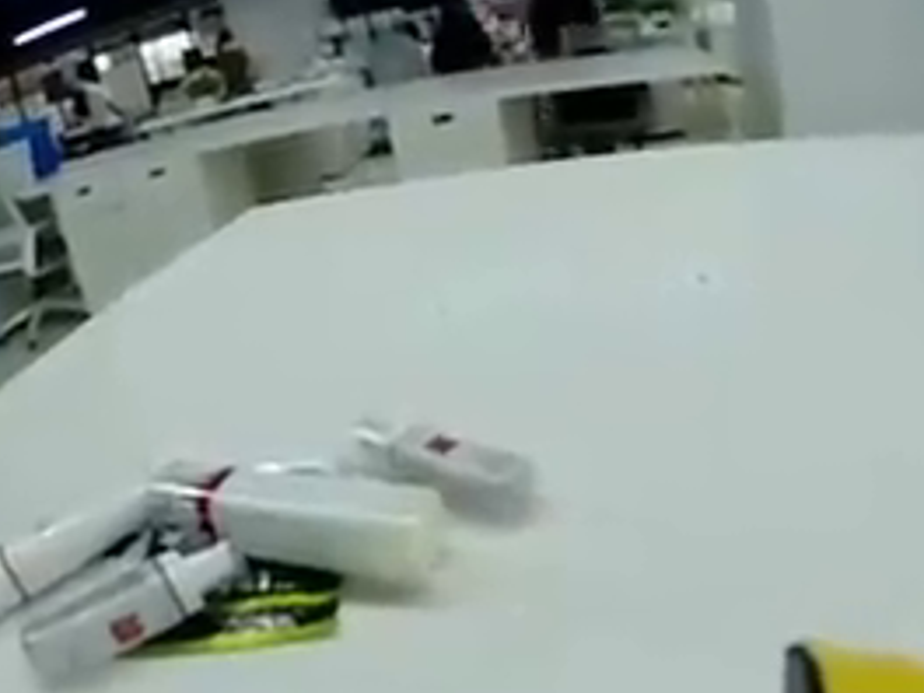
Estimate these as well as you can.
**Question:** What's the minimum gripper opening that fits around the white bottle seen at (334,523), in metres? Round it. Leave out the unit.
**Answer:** 0.04

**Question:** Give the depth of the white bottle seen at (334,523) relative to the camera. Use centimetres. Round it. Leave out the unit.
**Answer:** 34

